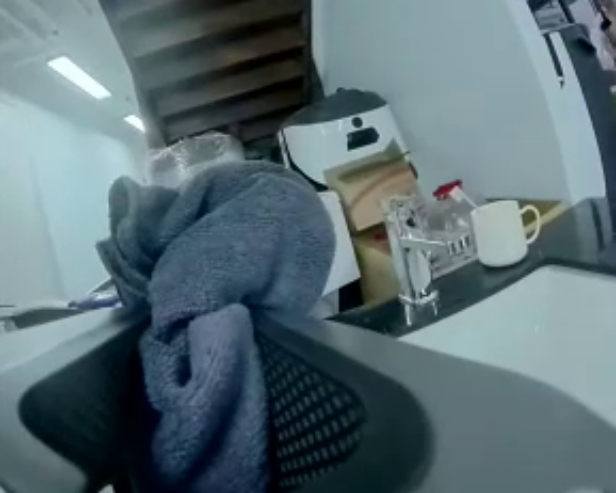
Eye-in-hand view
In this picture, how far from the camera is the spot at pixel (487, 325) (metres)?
0.460 metres
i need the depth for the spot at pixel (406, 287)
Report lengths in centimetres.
56.4 centimetres
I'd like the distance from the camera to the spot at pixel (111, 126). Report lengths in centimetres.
386.7 centimetres
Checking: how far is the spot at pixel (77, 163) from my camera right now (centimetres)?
283.3 centimetres
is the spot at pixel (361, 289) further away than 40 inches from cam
yes
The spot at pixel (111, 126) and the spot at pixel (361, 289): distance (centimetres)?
433.8 centimetres
